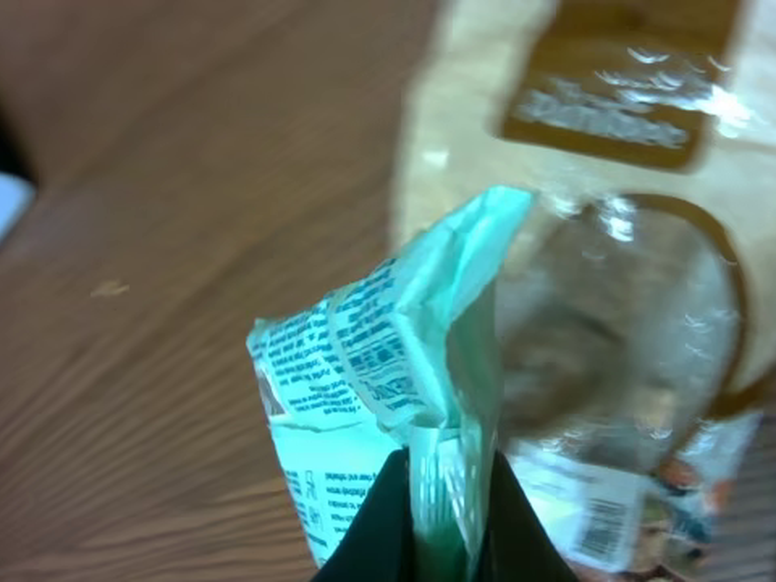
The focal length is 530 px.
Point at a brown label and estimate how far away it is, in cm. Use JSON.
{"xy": [616, 99], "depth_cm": 17.0}
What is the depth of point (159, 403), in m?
0.306
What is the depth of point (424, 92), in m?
0.210
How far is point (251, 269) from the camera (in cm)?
26.9
